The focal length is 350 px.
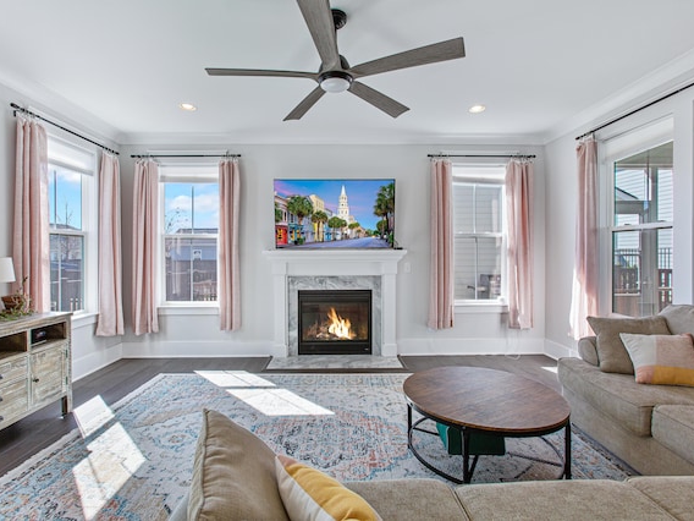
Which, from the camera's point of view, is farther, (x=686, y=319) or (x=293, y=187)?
(x=293, y=187)

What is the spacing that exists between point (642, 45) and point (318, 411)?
364cm

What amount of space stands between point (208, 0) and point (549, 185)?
417 cm

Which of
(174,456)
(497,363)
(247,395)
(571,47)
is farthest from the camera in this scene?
(497,363)

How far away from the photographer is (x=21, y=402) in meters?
2.36

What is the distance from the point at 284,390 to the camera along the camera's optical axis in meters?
3.23

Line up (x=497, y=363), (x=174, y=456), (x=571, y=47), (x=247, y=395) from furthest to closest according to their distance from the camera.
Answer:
(x=497, y=363), (x=247, y=395), (x=571, y=47), (x=174, y=456)

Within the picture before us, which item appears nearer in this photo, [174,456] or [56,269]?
[174,456]

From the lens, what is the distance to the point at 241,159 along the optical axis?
4.34 meters

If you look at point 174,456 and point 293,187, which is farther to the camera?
point 293,187

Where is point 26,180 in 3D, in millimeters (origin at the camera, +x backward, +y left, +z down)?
(-2878, 2711, -674)

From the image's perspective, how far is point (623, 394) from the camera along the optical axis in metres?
2.08

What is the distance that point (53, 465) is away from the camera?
2.07 meters

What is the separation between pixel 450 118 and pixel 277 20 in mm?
2266

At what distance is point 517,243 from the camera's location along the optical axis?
4.37 metres

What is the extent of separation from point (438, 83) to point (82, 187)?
389 cm

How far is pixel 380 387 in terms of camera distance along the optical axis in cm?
333

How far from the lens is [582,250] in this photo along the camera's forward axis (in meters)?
3.69

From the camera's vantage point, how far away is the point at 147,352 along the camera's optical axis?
4.29 m

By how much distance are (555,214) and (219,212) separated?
13.5 ft

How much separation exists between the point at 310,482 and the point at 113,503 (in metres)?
1.60

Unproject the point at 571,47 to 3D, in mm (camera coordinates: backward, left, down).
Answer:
(-2569, -1617, -1541)

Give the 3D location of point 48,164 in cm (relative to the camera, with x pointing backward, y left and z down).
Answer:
(-327, 286, -92)
